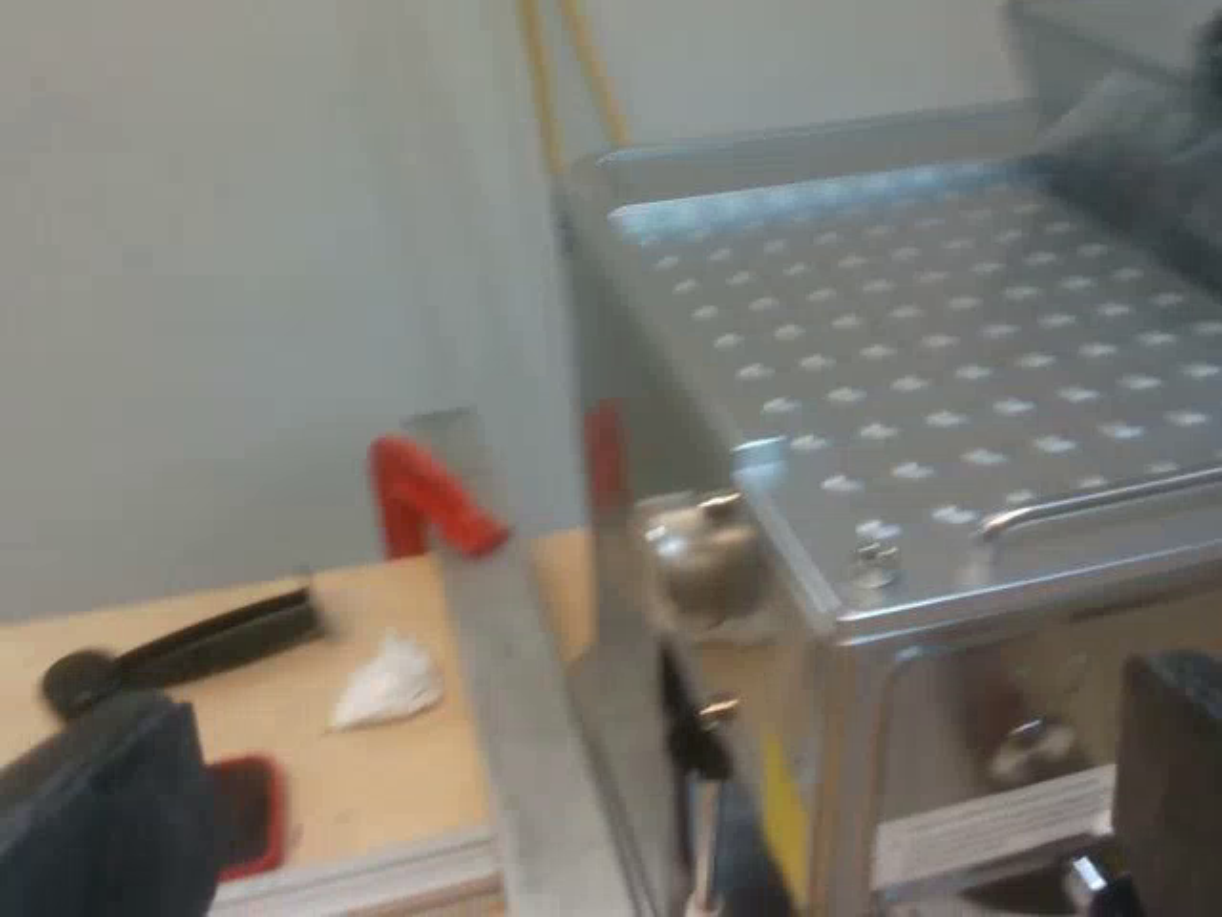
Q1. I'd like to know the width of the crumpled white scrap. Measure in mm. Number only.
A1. 39

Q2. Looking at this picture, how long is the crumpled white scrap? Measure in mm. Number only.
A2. 55

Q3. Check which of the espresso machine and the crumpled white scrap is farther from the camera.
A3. crumpled white scrap

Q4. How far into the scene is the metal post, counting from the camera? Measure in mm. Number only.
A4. 567

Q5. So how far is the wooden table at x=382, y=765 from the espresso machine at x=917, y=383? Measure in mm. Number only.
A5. 406

